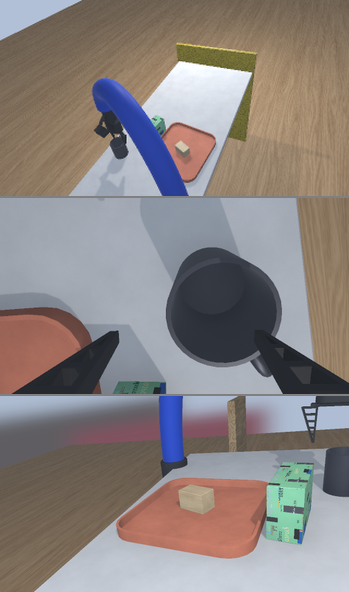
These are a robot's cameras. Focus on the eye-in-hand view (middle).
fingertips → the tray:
0.233 meters
